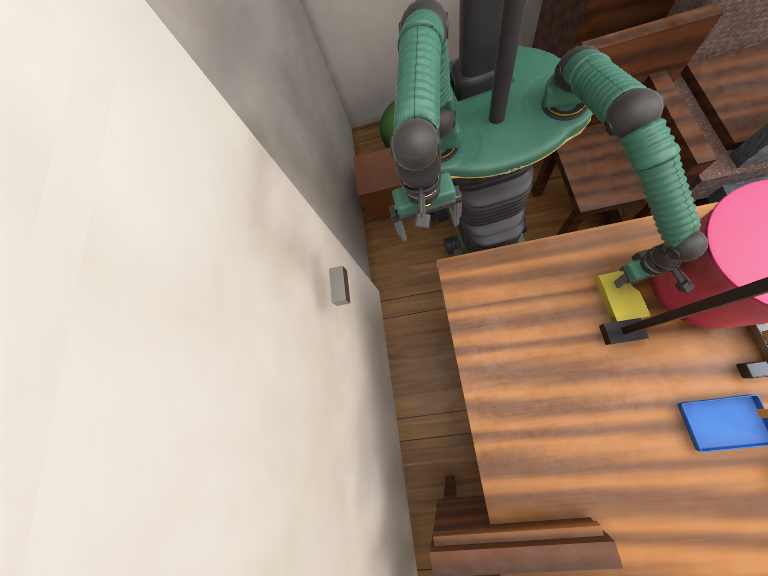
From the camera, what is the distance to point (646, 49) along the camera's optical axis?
1.119 m

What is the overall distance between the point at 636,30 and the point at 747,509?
1.458m

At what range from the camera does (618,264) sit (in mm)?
1010

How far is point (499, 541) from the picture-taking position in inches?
30.73

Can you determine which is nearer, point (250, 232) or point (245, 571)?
point (245, 571)

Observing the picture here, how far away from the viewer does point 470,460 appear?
61.67 inches

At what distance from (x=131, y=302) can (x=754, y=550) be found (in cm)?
138.2

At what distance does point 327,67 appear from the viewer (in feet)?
6.209

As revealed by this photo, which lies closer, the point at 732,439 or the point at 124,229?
the point at 124,229

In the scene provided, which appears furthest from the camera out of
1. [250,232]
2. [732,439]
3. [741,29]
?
[741,29]

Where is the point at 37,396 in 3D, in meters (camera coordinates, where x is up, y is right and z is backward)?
(-0.088, -0.280, -0.256)

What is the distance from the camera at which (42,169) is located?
0.954 ft

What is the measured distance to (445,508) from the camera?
104.6 cm

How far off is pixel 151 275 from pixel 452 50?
7.149ft

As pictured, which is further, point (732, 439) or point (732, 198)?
point (732, 439)

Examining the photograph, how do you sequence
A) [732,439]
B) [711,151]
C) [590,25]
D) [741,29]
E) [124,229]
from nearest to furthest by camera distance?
1. [124,229]
2. [732,439]
3. [711,151]
4. [741,29]
5. [590,25]

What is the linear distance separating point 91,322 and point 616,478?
116.6 centimetres

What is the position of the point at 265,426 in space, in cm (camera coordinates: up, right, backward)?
(-23.8, -20.3, -54.4)

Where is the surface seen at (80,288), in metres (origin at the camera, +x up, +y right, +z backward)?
(0.000, -0.290, -0.303)

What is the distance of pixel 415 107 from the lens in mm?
462

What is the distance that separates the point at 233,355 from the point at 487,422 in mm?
777

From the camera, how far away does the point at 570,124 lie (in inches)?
36.89

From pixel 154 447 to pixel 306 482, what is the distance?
0.382 meters
